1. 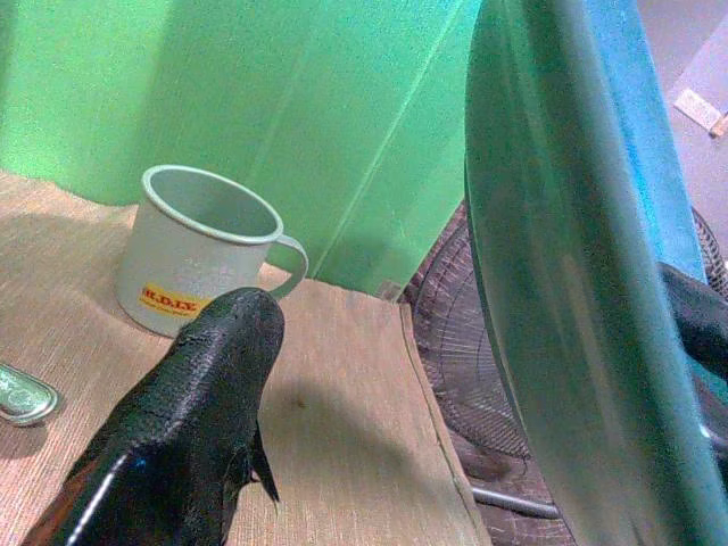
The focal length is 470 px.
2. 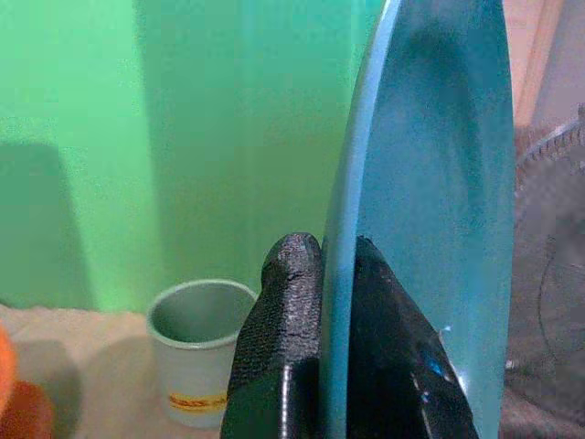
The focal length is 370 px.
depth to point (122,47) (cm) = 27
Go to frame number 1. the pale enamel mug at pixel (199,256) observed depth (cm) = 24
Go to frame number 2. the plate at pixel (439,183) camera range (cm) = 16
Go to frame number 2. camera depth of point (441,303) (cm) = 19
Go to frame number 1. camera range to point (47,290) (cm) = 25
